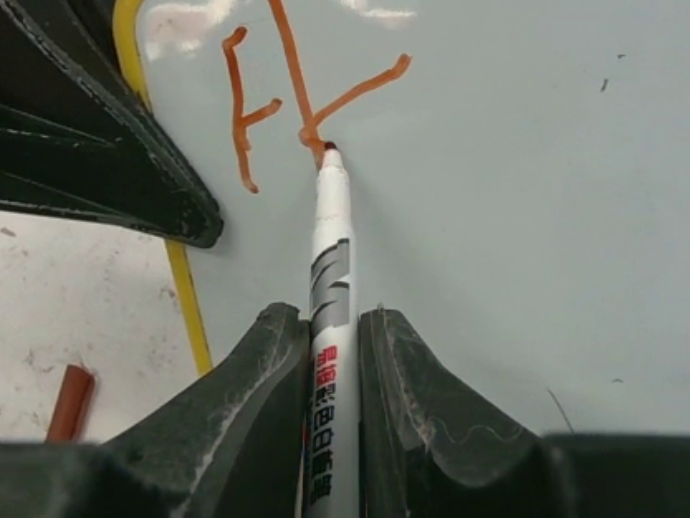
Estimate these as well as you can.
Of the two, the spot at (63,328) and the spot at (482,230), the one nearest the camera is the spot at (482,230).
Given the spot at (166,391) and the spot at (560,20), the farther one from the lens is the spot at (166,391).
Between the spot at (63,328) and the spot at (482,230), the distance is 10 in.
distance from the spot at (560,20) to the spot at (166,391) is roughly 10 in
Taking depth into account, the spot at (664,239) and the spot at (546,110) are 2 in apart.
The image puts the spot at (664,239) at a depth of 7 in.
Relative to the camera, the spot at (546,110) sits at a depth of 6 in.
